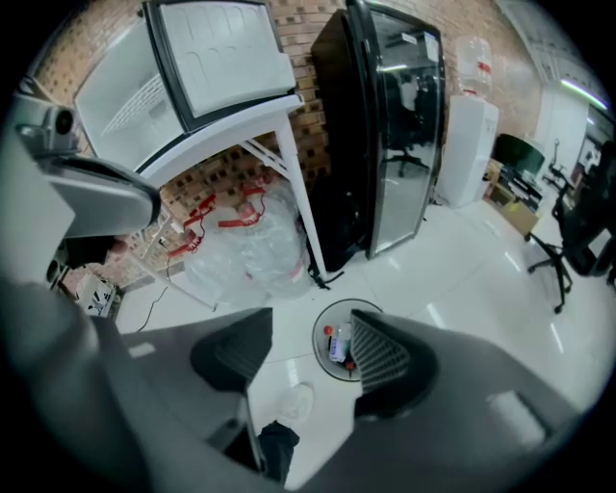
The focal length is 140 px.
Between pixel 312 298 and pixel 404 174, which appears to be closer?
pixel 404 174

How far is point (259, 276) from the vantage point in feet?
1.712

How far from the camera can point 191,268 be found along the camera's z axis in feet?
1.458

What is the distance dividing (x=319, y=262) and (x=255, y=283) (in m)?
0.327

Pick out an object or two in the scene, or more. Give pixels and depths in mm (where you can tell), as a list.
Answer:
- bin (320,327)
- bottles (336,344): 505 mm
- water dispenser (472,144)
- black fridge (385,126): 334 mm

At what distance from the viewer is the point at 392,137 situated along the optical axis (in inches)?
14.23

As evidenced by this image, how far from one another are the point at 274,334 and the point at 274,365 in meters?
0.146

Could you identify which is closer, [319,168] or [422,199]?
[422,199]

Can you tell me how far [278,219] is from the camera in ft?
1.544

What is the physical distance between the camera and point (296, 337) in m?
0.608

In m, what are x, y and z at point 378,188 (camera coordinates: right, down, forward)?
(0.243, -0.189, 0.470)

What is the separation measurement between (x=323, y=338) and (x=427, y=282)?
23.52 inches

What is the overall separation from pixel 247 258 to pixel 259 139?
0.606m

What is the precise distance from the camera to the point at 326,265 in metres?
0.764

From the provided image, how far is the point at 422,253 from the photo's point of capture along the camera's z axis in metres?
0.736

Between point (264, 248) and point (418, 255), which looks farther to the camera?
point (418, 255)

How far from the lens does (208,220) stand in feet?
1.704

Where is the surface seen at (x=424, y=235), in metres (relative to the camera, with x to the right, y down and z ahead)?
(0.754, -0.040, 0.810)
